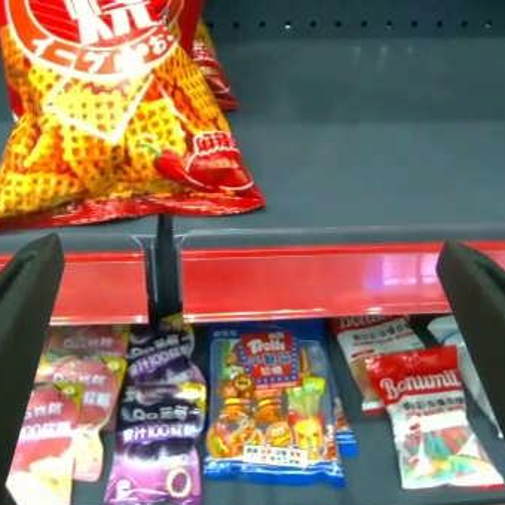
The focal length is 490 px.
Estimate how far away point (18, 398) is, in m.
0.093
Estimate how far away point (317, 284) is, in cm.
26.5
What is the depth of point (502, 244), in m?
0.270
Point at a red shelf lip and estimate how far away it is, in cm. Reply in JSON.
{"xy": [263, 282], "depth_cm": 26.3}
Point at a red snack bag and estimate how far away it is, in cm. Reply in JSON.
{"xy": [415, 376], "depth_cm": 65.1}
